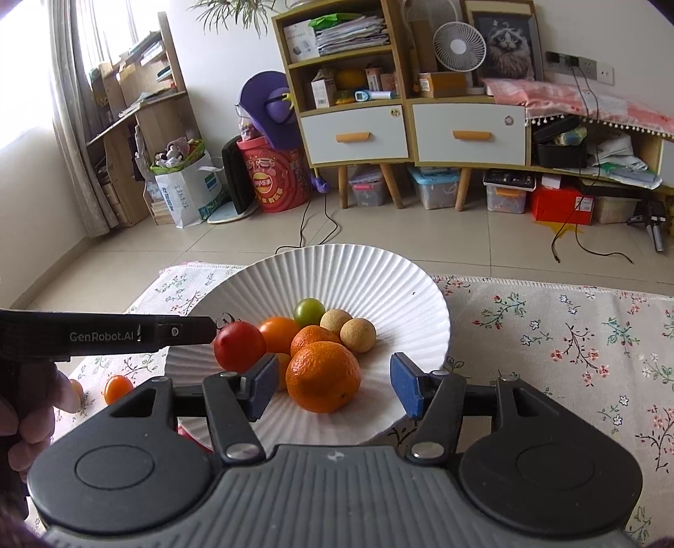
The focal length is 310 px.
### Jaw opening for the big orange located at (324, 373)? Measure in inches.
1.6

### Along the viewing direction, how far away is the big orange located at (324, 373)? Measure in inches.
6.1

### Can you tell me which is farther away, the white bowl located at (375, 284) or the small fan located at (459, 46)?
small fan

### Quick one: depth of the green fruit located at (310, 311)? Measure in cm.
23.5

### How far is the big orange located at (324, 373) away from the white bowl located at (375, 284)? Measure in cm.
10.9

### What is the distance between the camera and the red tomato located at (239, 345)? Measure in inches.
7.7

